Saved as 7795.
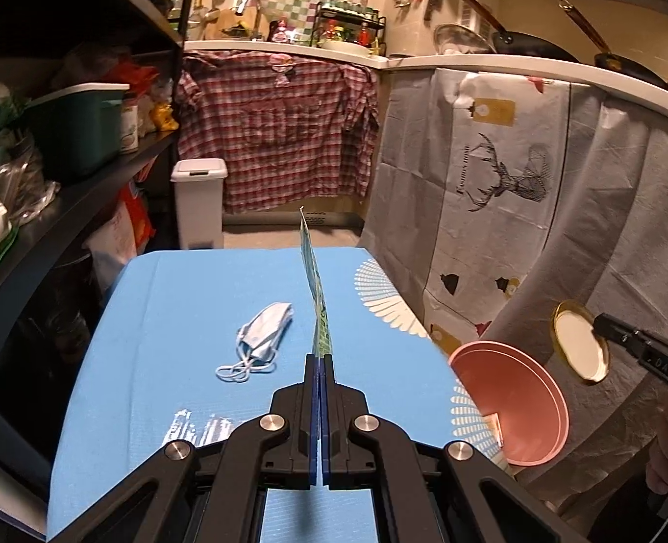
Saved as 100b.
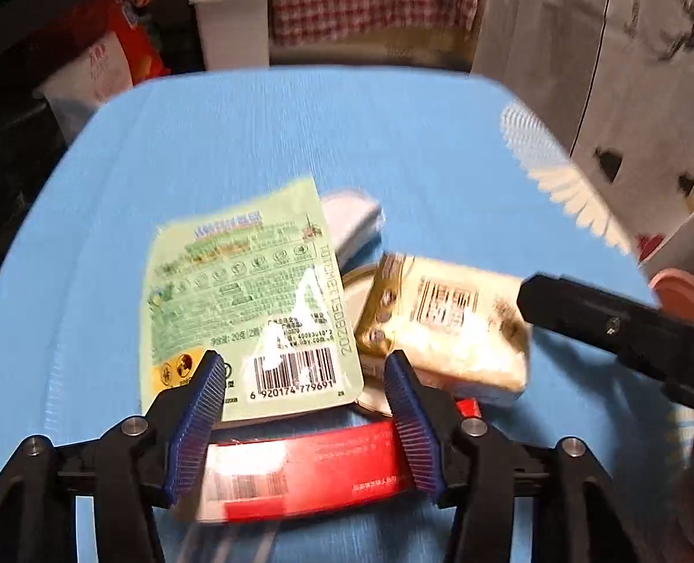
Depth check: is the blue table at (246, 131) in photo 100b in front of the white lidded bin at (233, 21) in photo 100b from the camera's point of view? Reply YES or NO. YES
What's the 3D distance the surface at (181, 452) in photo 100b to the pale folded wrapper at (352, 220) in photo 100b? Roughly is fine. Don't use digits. twelve centimetres
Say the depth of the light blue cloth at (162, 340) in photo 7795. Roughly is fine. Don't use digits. thirty-two centimetres
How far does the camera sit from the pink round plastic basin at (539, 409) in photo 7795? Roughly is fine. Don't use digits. forty-one centimetres
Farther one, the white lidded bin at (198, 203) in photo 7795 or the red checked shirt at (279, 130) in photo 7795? the red checked shirt
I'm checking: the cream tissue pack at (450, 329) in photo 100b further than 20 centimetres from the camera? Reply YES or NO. NO
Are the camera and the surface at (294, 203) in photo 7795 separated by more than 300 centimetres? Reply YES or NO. NO
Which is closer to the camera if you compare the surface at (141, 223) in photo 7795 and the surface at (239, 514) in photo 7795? the surface at (239, 514) in photo 7795
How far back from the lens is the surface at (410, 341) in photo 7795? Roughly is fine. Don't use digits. forty centimetres
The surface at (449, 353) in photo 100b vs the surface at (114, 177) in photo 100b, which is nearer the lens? the surface at (449, 353) in photo 100b
